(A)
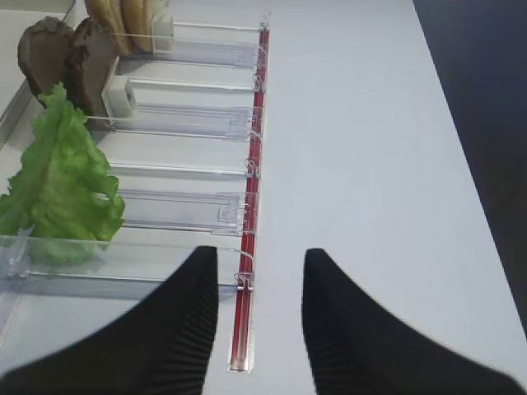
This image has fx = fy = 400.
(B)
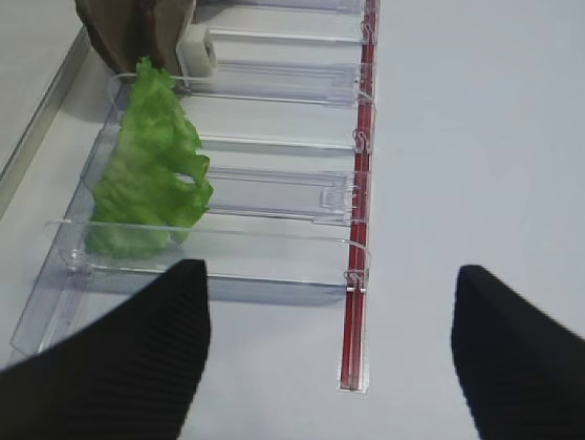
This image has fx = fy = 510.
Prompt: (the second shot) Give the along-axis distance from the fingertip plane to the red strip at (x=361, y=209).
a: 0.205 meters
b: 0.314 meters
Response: a: 0.205 meters

